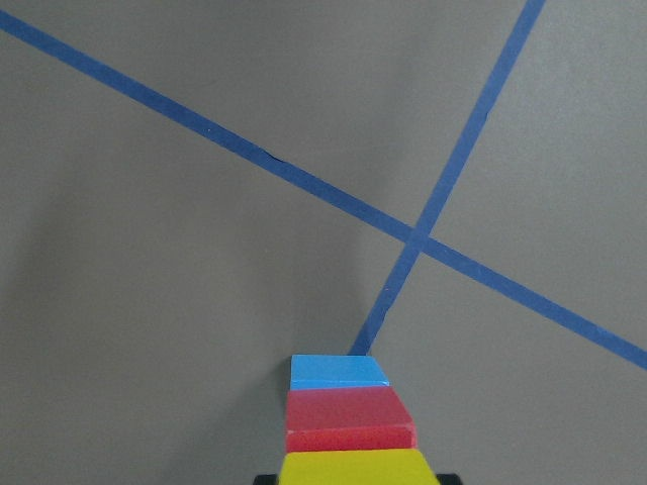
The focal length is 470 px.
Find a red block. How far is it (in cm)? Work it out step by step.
Position in the image: (345, 418)
Endpoints: (286, 420), (410, 416)
Apparent size = √((410 - 286)² + (420 - 416)²) = 124 px
True size ≈ 5.0 cm
Depth = focal length · true size / apparent size = 470 · 5.0 / 124 = 19.0 cm
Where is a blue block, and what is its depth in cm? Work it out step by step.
Position in the image: (313, 371)
Endpoints: (291, 372), (382, 372)
Apparent size = 382 - 291 = 91 px
True size ≈ 4.8 cm
Depth = focal length · true size / apparent size = 470 · 4.8 / 91 = 24.8 cm
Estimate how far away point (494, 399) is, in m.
0.282
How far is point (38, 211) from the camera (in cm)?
27.0
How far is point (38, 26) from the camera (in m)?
0.267
